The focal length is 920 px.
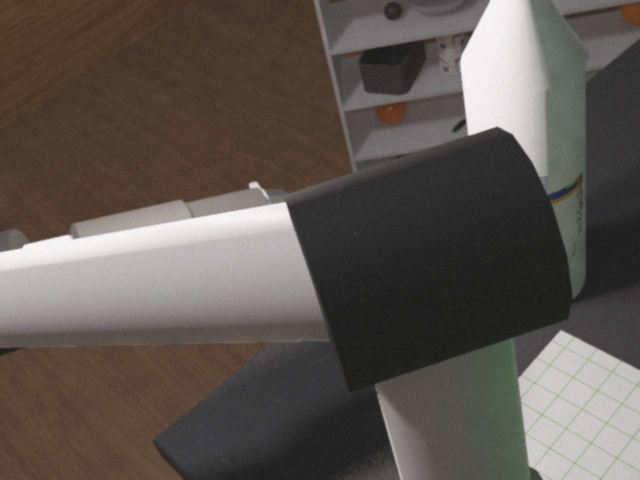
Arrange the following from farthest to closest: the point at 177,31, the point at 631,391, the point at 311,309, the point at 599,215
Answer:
the point at 177,31 > the point at 599,215 > the point at 631,391 > the point at 311,309

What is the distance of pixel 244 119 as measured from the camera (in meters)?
2.696

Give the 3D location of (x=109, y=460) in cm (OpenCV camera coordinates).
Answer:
(-44.1, 46.2, 192.9)

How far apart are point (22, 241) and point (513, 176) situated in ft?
1.292

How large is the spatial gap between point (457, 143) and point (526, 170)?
32mm

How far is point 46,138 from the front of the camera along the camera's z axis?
283.3 cm

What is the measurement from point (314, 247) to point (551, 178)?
428mm

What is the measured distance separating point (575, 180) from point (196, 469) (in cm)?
37.9

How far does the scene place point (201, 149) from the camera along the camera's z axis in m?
2.634

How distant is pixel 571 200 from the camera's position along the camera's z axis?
71.5cm

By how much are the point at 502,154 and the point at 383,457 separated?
1.498 ft

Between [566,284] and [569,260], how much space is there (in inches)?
18.43

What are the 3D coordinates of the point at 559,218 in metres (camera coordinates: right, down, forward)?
(0.187, -0.017, 0.720)

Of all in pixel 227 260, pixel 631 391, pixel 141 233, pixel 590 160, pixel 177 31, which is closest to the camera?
pixel 227 260

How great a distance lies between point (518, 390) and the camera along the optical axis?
0.377 metres

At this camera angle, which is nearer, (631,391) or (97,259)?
(97,259)

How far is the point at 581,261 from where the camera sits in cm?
77.8

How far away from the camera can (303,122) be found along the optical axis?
8.623 feet

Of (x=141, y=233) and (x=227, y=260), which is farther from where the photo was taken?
(x=141, y=233)

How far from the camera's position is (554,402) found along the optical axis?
72.6 centimetres

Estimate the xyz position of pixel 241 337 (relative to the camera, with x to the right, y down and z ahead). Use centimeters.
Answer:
(-3.3, 4.1, 38.8)

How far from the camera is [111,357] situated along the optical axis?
7.003 ft
